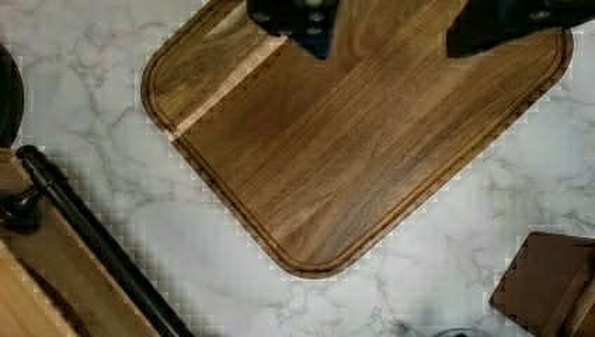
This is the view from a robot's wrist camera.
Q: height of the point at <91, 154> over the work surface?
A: Approximately 0.0 centimeters
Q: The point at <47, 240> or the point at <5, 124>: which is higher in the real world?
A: The point at <47, 240>
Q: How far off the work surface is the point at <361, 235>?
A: Approximately 1.6 centimeters
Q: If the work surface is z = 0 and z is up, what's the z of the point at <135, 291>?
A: Approximately 9.2 centimeters
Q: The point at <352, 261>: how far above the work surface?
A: Approximately 1.6 centimeters
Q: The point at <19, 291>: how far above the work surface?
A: Approximately 13.3 centimeters
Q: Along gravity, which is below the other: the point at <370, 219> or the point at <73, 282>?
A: The point at <370, 219>
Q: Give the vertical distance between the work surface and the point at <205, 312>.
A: Approximately 0.0 centimeters
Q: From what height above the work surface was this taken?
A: Approximately 46.5 centimeters
